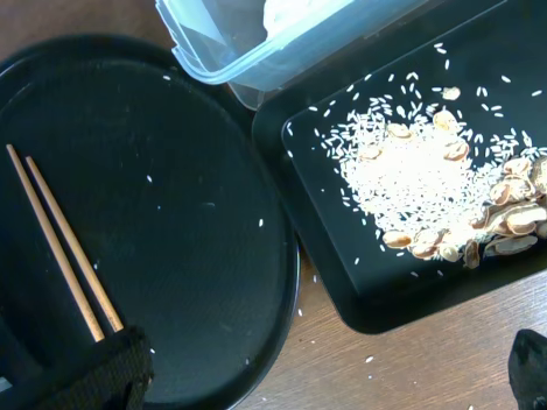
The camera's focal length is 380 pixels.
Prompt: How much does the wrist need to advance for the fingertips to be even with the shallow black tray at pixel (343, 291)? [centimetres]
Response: 17.5 centimetres

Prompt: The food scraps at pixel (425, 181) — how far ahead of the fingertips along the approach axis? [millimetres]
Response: 203 millimetres

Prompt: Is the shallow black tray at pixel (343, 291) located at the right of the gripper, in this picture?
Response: yes

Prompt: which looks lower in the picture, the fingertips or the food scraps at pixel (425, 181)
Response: the fingertips

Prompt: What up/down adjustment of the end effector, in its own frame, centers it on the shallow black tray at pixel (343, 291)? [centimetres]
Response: 11.5 centimetres down

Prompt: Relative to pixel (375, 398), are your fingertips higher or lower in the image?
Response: higher

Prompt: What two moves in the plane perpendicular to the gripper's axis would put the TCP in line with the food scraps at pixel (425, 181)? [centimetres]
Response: 7.3 centimetres right; 3.1 centimetres down

